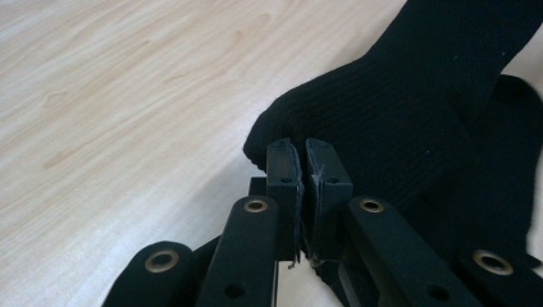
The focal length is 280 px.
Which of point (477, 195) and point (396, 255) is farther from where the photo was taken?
point (477, 195)

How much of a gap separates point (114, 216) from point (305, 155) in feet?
0.54

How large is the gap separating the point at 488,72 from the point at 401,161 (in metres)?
0.10

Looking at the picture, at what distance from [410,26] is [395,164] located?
93 millimetres

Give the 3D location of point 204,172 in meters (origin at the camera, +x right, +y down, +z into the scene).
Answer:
(-0.052, 0.014, 0.216)

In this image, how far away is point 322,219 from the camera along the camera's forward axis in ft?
0.26

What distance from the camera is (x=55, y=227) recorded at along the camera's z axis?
0.19 metres

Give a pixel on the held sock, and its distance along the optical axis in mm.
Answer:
[396,120], 132 mm

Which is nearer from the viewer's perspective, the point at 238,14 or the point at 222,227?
the point at 222,227

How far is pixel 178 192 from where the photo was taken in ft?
0.68

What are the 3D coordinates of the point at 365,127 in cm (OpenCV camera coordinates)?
(4.3, -1.2, 12.6)

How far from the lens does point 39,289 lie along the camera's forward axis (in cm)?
17.3

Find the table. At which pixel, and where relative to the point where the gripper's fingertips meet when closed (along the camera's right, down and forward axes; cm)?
(115,96), offset (-15.0, -5.9, 13.6)

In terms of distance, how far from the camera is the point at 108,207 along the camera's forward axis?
20.0 cm

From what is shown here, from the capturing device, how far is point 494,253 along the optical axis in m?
0.06

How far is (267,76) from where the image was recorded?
267 mm

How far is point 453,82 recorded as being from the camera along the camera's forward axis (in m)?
0.15

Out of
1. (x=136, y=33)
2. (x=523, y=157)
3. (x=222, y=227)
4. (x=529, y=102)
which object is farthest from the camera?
(x=136, y=33)

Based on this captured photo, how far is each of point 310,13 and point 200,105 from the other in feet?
0.57
